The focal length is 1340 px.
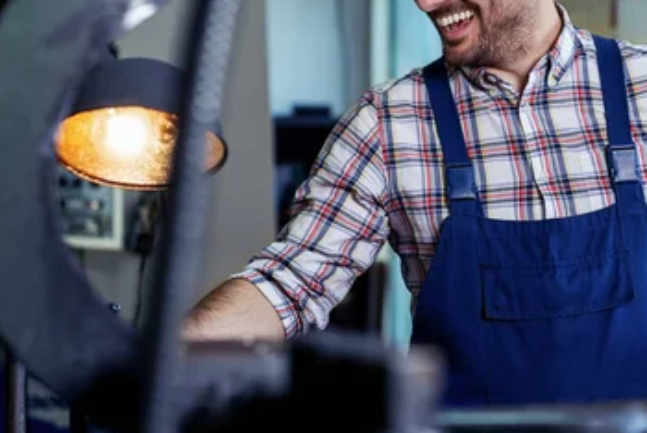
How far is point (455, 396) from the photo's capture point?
175 cm

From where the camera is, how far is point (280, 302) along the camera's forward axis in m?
1.73

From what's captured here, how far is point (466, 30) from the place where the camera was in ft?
6.00

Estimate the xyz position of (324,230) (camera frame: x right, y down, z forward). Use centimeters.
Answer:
(0, 2, 183)

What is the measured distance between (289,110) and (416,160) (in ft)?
10.7

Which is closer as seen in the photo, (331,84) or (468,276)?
(468,276)

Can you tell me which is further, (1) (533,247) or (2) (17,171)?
(1) (533,247)

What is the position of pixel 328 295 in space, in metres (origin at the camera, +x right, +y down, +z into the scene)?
(0.01, 0.11, 1.82)

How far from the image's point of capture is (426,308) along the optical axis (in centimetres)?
175

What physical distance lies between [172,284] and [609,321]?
1.25 meters

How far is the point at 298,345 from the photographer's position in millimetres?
609

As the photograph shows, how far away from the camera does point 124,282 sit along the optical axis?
10.5 feet

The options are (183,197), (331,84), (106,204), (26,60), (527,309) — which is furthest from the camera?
(331,84)

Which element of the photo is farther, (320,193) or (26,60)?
(320,193)

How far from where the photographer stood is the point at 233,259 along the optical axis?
3283mm

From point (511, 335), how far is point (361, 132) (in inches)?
14.3

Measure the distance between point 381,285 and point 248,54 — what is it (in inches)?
49.9

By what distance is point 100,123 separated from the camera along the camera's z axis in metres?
1.12

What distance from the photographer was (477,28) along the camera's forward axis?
71.9 inches

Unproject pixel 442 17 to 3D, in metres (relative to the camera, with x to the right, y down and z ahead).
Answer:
(0.16, -0.27, 1.83)

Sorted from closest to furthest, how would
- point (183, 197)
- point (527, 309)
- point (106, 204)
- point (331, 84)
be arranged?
point (183, 197) → point (527, 309) → point (106, 204) → point (331, 84)

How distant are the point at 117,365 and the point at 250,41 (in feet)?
8.87

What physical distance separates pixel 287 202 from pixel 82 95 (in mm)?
3242
